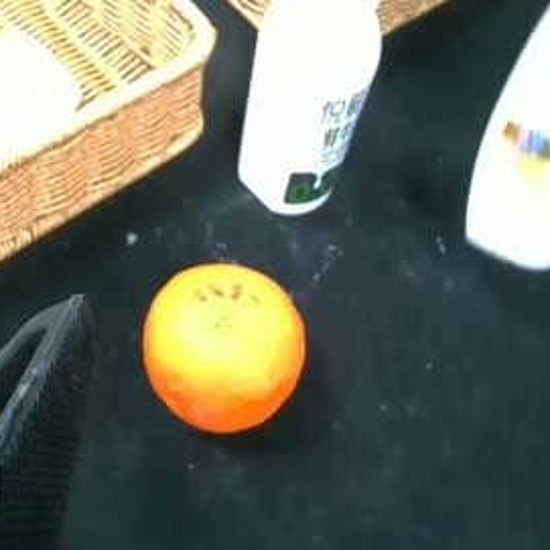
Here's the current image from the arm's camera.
For a two-finger grasp, how wide is the orange @ (x=226, y=329)? Reply in plain English. 68 millimeters, roughly.
Tell me how far it is between the orange @ (x=226, y=329) and the wavy white bottle @ (x=321, y=29). Reply in plain English. I get 138 millimeters.
